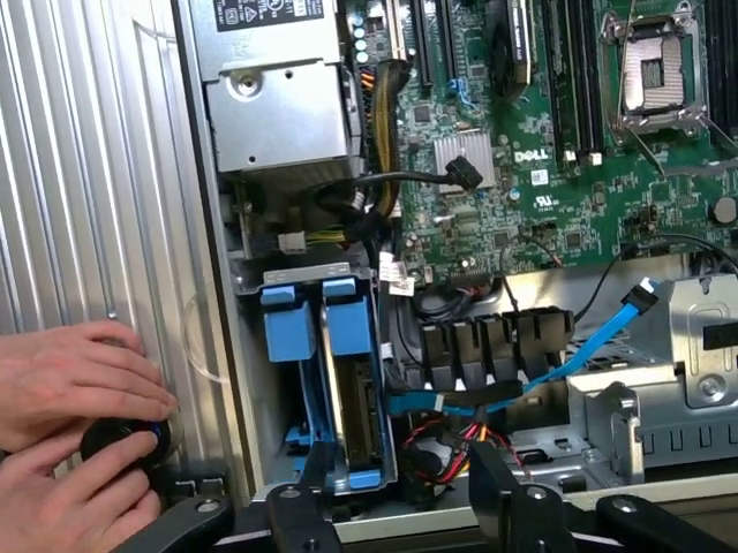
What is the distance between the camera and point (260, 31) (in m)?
0.21

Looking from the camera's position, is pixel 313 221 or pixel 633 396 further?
pixel 313 221

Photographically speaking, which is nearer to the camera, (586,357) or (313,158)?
(313,158)

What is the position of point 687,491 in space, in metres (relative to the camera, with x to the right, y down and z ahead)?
(0.167, 0.109, 0.234)

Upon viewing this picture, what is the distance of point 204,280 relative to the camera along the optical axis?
39.5 centimetres

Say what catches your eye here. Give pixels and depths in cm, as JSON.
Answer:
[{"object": "silver power-supply box", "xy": [277, 104], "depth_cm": 21.5}, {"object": "black round knob", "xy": [105, 436], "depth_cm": 35.3}, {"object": "disk", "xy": [349, 398], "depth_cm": 24.5}, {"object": "ribbed grey side panel", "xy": [80, 173], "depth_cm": 38.6}]

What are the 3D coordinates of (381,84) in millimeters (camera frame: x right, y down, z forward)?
(8, -121, 277)

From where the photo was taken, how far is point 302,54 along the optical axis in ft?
0.69

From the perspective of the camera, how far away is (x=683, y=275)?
0.39m

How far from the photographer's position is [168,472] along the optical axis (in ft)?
1.33

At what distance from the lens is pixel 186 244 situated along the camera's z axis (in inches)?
15.46

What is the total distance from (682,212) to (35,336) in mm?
527

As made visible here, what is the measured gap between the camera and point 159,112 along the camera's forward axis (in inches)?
15.00

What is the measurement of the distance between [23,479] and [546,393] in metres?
0.38

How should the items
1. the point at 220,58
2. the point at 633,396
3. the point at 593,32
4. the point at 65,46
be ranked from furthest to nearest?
the point at 65,46 → the point at 593,32 → the point at 633,396 → the point at 220,58

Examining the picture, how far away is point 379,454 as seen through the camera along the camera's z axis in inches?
9.70

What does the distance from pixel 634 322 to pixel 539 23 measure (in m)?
0.24

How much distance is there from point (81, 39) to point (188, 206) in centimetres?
16.3
